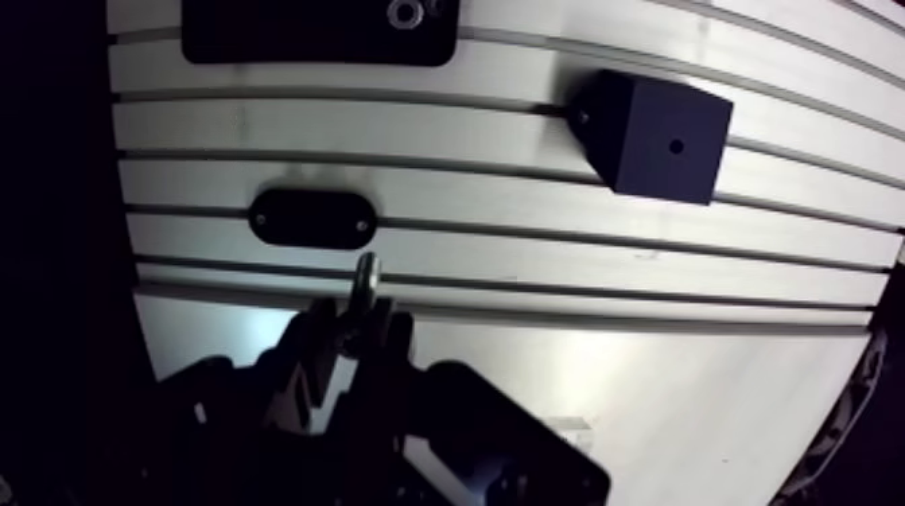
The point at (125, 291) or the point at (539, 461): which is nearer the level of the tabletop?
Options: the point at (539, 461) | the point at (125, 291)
the point at (125, 291)
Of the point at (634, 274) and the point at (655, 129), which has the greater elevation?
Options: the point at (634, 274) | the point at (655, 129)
the point at (655, 129)
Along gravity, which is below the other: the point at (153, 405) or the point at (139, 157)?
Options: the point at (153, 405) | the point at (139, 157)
the point at (139, 157)
